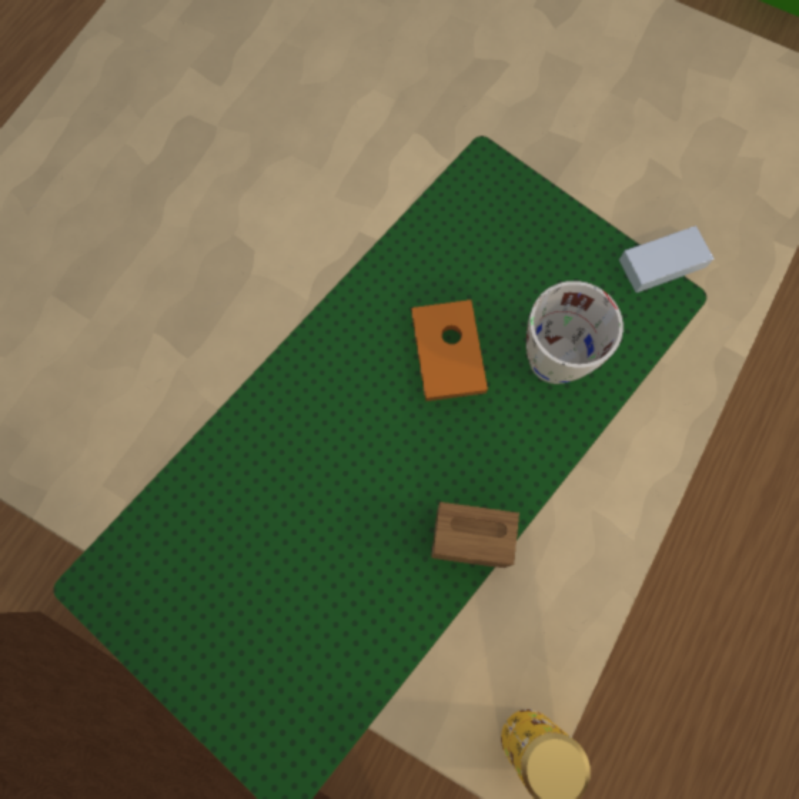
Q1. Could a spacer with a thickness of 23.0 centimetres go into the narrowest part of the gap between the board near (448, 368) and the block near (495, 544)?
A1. Nope.

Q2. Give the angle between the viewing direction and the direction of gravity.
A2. 16°.

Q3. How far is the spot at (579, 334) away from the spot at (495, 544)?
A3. 25.1 centimetres.

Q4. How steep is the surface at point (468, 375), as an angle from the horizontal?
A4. 0°.

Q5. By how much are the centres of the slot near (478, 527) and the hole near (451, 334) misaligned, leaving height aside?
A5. 21.1 centimetres.

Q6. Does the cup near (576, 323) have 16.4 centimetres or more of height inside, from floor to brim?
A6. Nope.

